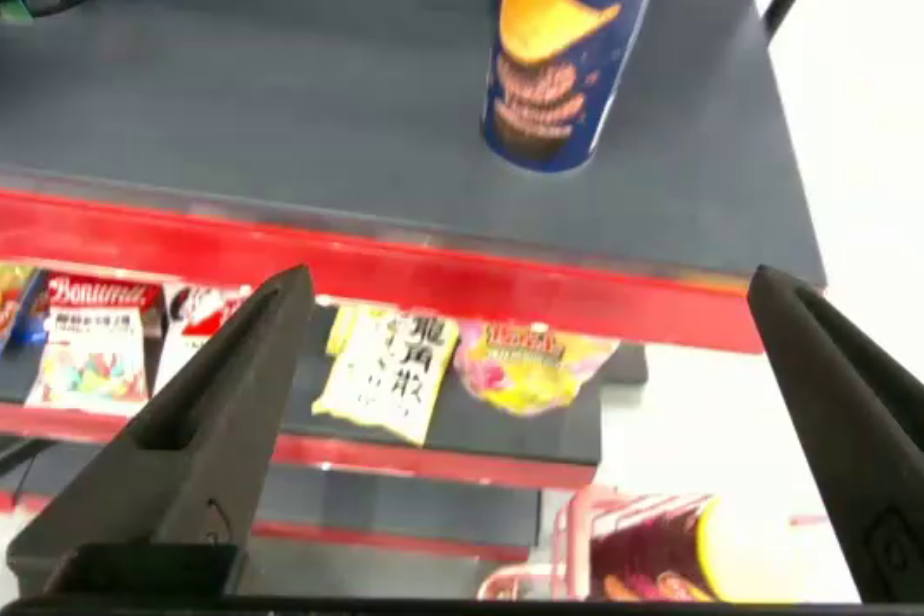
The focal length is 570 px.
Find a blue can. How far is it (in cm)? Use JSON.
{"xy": [556, 71], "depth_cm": 24.3}
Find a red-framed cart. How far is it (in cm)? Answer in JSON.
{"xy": [577, 513], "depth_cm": 41.9}
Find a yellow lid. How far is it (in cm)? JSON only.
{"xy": [743, 554], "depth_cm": 32.1}
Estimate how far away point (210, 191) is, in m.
0.266
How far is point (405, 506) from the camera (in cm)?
97.3
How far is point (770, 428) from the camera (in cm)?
124.1
